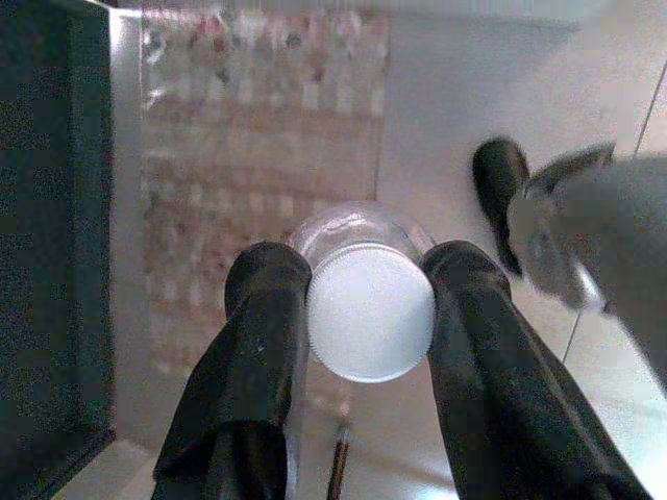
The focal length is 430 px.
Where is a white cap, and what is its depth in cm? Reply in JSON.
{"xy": [371, 299], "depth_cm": 8.8}
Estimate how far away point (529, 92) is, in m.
0.557
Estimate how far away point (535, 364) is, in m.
0.062
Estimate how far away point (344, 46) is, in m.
0.592
